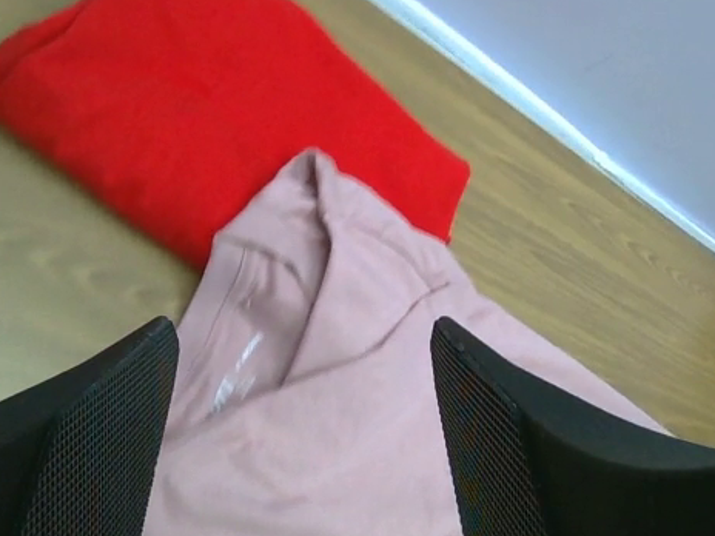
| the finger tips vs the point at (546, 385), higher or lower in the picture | higher |
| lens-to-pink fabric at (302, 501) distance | 13.2 inches |
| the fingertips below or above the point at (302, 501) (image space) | above |
